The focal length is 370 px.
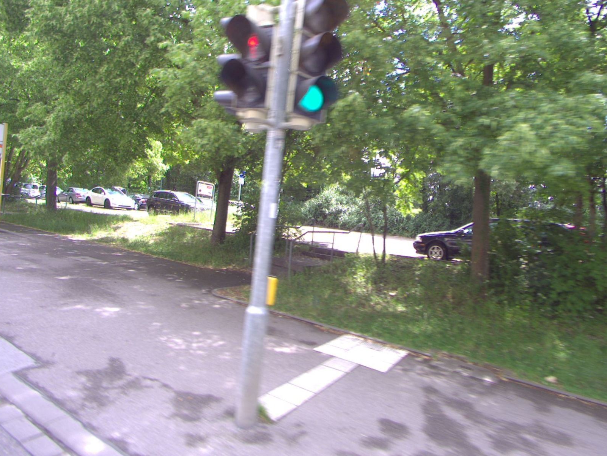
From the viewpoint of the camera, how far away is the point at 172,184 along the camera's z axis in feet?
157

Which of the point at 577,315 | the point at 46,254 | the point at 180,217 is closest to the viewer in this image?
the point at 577,315

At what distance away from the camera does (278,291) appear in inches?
287

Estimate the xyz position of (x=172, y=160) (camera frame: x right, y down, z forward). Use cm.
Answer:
(-435, -217, 1275)

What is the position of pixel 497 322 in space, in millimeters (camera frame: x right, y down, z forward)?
(3403, 1587, 6398)

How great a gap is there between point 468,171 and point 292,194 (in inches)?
294

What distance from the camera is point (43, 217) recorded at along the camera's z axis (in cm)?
1799

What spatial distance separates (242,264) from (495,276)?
633 cm

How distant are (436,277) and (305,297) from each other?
351cm

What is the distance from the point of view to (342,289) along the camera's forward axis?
26.5ft

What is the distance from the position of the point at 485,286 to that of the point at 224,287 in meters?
5.35

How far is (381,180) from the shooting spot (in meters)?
5.73

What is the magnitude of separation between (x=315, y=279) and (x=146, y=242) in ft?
22.3

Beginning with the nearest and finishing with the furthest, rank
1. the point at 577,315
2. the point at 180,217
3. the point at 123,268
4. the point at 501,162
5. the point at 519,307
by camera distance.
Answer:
the point at 501,162, the point at 577,315, the point at 519,307, the point at 123,268, the point at 180,217

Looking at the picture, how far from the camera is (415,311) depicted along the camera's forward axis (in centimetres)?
678

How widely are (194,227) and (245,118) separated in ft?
43.7

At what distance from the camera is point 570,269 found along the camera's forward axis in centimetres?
673

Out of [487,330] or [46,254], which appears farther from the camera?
[46,254]

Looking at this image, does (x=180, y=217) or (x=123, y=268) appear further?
(x=180, y=217)

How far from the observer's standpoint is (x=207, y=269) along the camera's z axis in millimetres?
9390

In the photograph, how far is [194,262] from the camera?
10.2 m

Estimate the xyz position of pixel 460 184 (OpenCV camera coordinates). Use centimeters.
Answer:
(164, -44, 384)

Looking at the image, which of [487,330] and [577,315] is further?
[577,315]
